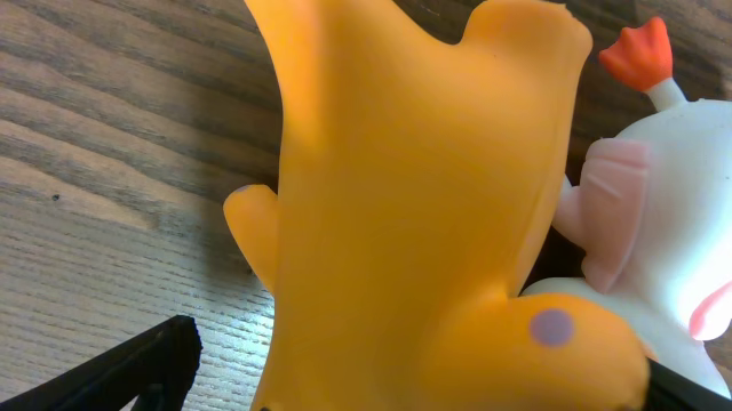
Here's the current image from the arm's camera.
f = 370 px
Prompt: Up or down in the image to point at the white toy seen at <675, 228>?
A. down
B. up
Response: B

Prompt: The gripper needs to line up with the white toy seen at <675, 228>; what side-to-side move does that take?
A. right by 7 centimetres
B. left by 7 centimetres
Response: A

